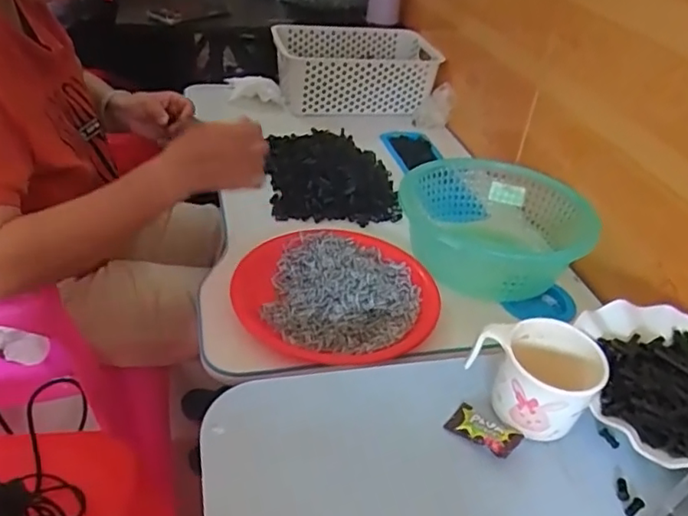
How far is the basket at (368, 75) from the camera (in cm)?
113.4
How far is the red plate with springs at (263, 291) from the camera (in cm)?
67.2
